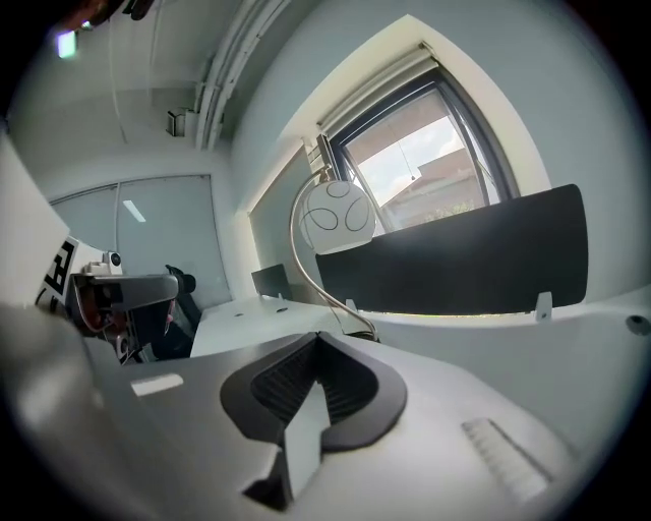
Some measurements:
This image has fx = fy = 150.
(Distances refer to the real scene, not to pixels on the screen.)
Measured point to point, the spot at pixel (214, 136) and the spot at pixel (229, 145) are 0.35 metres apart.
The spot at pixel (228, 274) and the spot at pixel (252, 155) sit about 1.23 metres from each other.
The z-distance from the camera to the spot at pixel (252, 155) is 1.07 metres.
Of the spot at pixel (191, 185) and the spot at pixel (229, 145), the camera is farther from the spot at pixel (229, 145).
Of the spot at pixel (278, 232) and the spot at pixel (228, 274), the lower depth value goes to the spot at pixel (278, 232).
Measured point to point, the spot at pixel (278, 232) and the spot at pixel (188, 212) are 1.17 metres apart.
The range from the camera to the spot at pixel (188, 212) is 1.34 metres.
